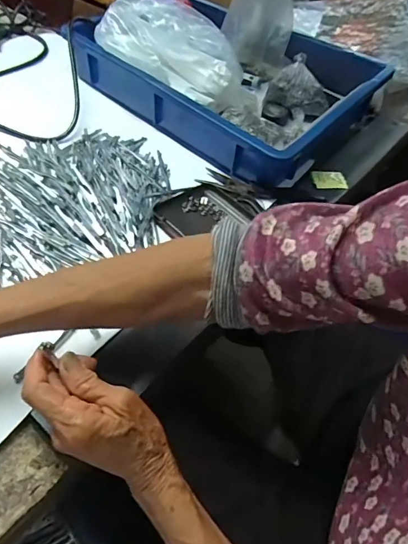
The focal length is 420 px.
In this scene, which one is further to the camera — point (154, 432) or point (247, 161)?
point (247, 161)

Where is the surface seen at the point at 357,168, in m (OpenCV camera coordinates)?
(0.215, -0.147, 0.609)

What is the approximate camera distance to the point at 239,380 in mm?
485

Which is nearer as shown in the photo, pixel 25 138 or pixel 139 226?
pixel 139 226

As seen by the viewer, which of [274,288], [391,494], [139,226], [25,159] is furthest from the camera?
[25,159]

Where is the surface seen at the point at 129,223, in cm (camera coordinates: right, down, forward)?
(-8.5, -5.5, 46.5)

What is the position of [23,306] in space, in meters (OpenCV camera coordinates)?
(-0.130, 0.024, 0.288)

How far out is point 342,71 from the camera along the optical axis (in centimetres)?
64.7

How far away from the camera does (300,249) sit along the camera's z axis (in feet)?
0.84

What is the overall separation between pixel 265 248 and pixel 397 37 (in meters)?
0.66

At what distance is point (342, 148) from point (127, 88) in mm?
327

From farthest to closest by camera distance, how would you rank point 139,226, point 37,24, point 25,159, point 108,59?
point 37,24, point 108,59, point 25,159, point 139,226

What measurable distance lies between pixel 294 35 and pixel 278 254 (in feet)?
1.83

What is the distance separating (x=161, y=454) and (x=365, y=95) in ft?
1.65

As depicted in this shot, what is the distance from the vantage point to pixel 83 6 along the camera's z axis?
1202 mm

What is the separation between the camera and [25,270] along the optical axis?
413 mm

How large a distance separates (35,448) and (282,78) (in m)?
0.59

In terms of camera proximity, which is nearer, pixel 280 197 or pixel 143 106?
pixel 280 197

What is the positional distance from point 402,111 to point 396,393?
593 mm

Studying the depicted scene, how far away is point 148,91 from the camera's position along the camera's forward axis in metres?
0.58

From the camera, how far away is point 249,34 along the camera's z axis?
72.0cm

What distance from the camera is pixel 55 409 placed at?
257 millimetres

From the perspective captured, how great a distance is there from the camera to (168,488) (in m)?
0.28
